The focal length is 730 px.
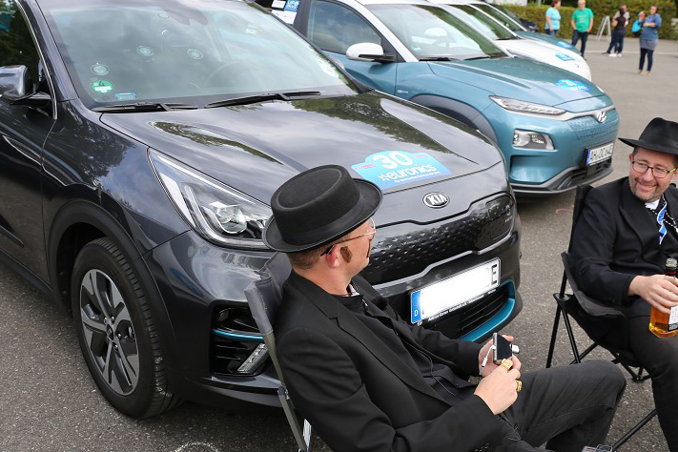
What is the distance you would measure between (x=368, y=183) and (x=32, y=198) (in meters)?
1.89

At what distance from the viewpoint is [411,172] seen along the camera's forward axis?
10.3 feet

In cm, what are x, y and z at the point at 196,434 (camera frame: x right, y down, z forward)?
(-60, 88, 309)

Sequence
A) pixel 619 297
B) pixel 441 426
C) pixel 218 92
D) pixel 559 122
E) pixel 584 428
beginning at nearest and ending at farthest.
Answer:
pixel 441 426 < pixel 584 428 < pixel 619 297 < pixel 218 92 < pixel 559 122

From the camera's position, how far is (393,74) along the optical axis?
21.4ft

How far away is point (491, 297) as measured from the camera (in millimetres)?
3305

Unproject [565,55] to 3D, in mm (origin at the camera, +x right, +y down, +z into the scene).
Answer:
(3182, -2390, 10300)

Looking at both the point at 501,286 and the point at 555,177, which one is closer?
the point at 501,286

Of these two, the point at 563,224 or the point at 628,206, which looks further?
the point at 563,224

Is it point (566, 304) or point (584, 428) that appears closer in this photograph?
point (584, 428)

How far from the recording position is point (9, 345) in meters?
3.79

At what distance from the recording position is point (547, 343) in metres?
3.96

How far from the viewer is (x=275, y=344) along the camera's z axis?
2.01 meters

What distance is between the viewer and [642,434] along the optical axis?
124 inches

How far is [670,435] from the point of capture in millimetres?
2581

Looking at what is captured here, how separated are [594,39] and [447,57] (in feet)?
105

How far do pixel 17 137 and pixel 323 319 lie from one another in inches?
86.7

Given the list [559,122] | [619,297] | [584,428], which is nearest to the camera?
[584,428]

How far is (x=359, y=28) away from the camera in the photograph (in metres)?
6.96

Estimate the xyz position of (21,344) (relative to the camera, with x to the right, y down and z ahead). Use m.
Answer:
(-1.62, 0.61, 3.80)

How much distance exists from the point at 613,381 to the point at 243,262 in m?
1.36

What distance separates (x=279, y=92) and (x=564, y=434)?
225cm

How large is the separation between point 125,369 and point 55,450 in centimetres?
41
